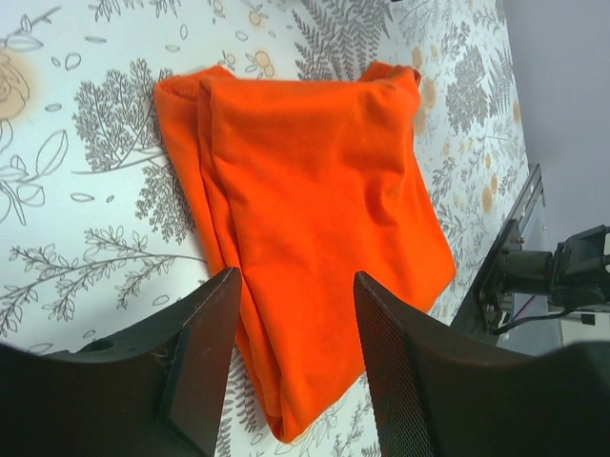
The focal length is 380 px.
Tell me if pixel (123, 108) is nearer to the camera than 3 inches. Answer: No.
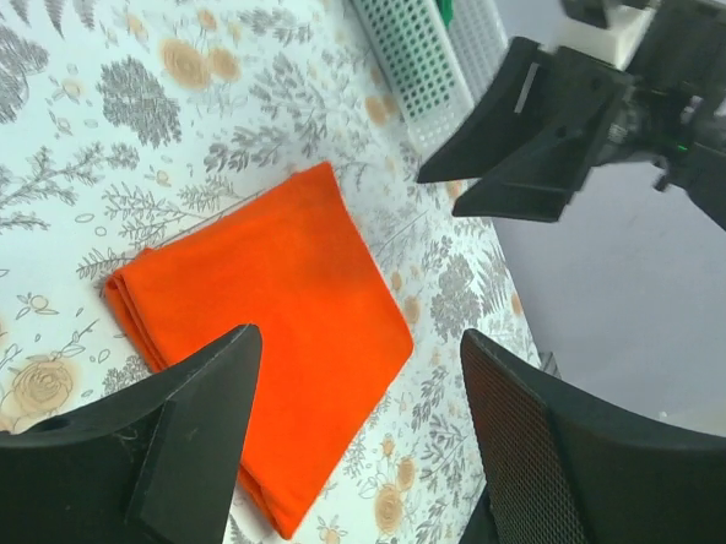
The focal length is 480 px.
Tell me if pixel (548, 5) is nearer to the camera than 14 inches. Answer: No.
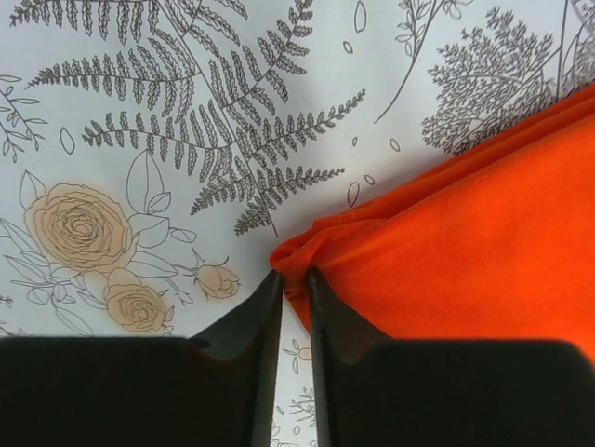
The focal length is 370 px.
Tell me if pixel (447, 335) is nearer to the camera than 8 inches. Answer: Yes.
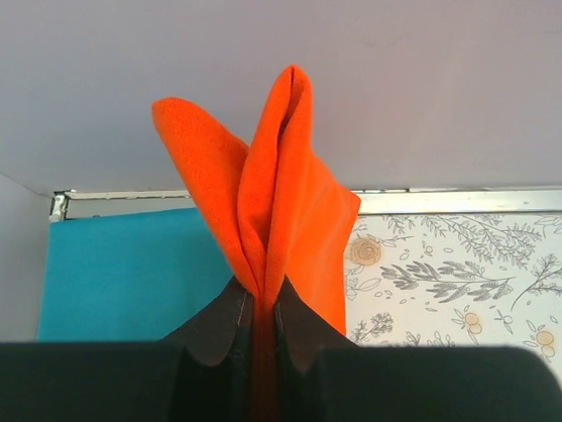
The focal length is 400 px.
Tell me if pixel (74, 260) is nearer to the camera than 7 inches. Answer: No.
